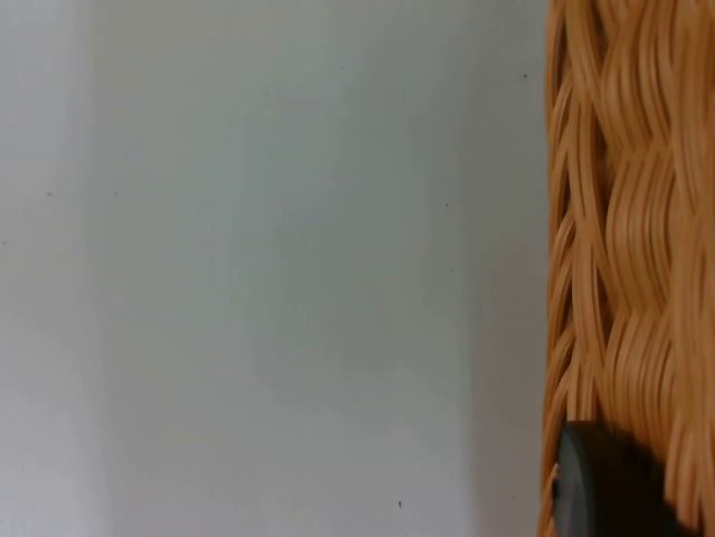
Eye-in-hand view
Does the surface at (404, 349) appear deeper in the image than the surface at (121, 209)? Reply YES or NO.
YES
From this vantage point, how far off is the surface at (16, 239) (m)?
0.215 m
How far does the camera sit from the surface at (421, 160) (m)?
0.271 m
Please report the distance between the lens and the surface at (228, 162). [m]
0.242 m
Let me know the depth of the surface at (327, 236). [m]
0.254 m
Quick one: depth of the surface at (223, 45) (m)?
0.243 m
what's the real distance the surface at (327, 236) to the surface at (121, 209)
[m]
0.072 m
